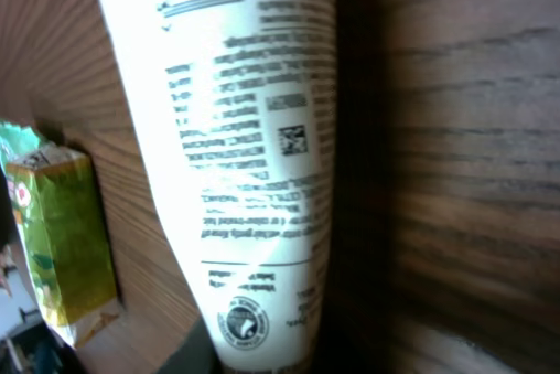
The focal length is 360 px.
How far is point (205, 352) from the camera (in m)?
0.061
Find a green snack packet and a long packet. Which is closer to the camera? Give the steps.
Green snack packet: pixel (50, 174), depth ~ 21.6 cm
Long packet: pixel (224, 41), depth ~ 6.0 cm
Comparison: 6.0 < 21.6
Answer: long packet
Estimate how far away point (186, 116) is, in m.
0.064
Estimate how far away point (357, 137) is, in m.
0.089
